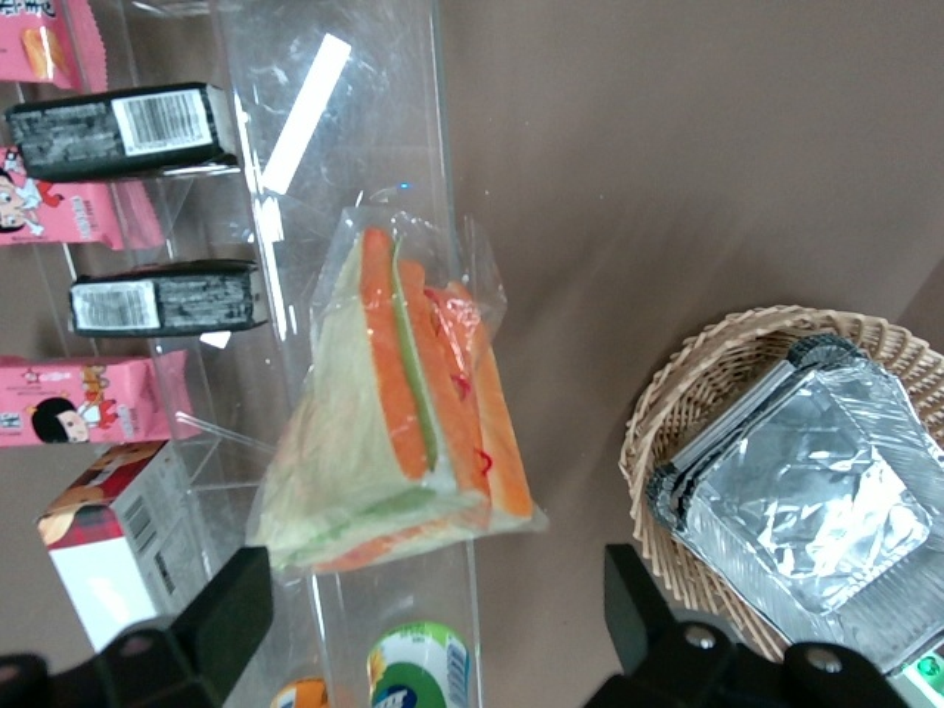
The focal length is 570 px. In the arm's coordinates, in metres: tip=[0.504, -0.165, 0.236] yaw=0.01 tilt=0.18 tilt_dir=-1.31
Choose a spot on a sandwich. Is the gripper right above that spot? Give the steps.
Sandwich: pixel (407, 419)
Spot straight below the gripper: (443, 532)
Error right in the image ≈ -0.008 m
Error up in the image ≈ 0.037 m
Image right, in the arm's axes = (cos(yaw), sin(yaw)) = (cos(0.01), sin(0.01)) = (1.000, 0.010)
Image up, in the arm's axes = (-sin(yaw), cos(yaw)) = (-0.010, 1.000)
Move = error right × image right + error up × image up = -0.008 × (1.000, 0.010) + 0.037 × (-0.010, 1.000) = (-0.008, 0.037) m
Target = tip + move = (0.504, -0.165) + (-0.008, 0.037) = (0.496, -0.128) m
Distance to move = √((-0.008)² + 0.037²) = 0.038 m
Lined up (within 0.02 m)? 0.038 ≥ 0.02, so no
